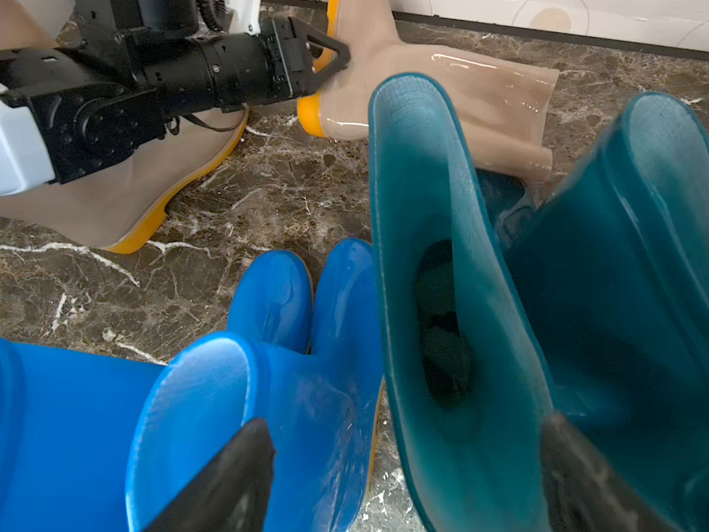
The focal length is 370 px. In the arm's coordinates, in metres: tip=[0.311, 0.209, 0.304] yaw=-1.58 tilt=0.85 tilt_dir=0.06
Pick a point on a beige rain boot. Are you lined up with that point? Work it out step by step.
Beige rain boot: pixel (499, 94)
Spot straight below the gripper: (430, 398)
Error right in the image ≈ 0.084 m
Error up in the image ≈ 0.296 m
Image right, in the arm's axes = (cos(yaw), sin(yaw)) = (cos(-1.58), sin(-1.58)) = (-0.009, -1.000)
Image up, in the arm's axes = (-sin(yaw), cos(yaw)) = (1.000, -0.009)
Move = error right · image right + error up · image up = 0.084 · (-0.009, -1.000) + 0.296 · (1.000, -0.009) = (0.295, -0.087) m
Goal = tip + move = (0.311, 0.209) + (0.295, -0.087) = (0.606, 0.122) m
Distance to move = √(0.295² + (-0.087)²) = 0.308 m
Lined up (within 0.02 m)? 0.308 ≥ 0.02, so no
